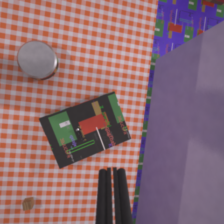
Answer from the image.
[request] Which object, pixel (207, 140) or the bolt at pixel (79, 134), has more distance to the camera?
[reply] Pixel (207, 140).
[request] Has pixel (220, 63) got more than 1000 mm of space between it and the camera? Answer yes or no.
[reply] No.
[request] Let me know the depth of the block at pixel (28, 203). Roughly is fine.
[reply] 37 cm.
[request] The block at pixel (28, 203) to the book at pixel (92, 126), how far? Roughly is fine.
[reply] 24 cm.
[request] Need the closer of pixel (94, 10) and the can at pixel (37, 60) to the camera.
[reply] The can at pixel (37, 60).
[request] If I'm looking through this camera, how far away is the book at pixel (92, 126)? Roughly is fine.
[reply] 38 cm.
